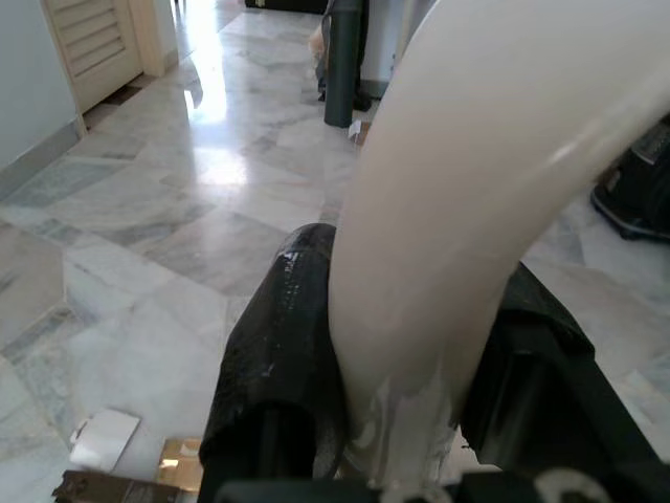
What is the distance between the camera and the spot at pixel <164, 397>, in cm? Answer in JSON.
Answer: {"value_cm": 84.9}
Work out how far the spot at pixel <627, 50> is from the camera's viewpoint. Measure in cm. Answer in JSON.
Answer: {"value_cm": 6.9}
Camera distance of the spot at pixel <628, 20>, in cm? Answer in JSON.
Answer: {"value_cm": 6.9}
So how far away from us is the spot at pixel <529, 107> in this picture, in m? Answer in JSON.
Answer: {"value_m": 0.073}
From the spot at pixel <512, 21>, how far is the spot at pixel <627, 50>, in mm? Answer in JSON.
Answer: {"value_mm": 19}
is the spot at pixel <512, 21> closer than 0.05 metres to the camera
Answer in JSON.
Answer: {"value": false}
